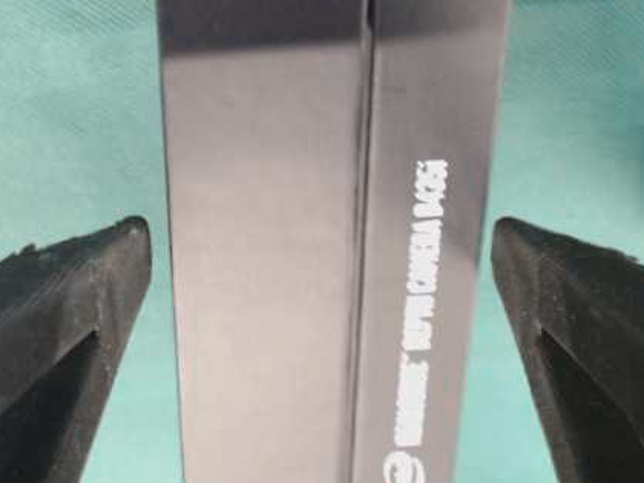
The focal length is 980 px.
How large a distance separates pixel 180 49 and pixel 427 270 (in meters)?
0.05

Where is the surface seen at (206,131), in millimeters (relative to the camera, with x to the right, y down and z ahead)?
(-17, -16, 142)

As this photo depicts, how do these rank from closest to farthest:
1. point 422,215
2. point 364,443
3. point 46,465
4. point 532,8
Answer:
point 46,465
point 422,215
point 364,443
point 532,8

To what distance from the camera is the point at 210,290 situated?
0.16 metres

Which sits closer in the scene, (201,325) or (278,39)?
(278,39)

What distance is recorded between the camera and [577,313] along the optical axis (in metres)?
0.12

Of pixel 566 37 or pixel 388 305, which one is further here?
pixel 566 37

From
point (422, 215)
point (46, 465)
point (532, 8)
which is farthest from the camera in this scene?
point (532, 8)

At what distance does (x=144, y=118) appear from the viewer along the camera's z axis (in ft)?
0.79

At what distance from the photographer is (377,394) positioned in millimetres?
171

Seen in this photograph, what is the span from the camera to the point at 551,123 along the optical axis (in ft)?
0.84

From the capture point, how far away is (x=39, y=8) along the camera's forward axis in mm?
223

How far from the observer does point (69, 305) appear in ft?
0.44

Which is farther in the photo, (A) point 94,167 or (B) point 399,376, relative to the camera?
(A) point 94,167

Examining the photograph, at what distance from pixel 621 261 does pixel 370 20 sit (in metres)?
0.05

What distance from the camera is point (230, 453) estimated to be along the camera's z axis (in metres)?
0.17

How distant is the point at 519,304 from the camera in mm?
148

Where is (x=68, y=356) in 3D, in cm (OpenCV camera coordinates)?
(-3.7, 1.7, 14.2)

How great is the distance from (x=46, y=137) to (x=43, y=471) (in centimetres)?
12.9

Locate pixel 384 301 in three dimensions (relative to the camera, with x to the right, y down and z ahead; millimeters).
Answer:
(10, 10, 161)

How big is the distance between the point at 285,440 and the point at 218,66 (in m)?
0.07

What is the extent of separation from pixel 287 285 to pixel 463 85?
4.2 cm

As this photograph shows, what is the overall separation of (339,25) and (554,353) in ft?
0.18
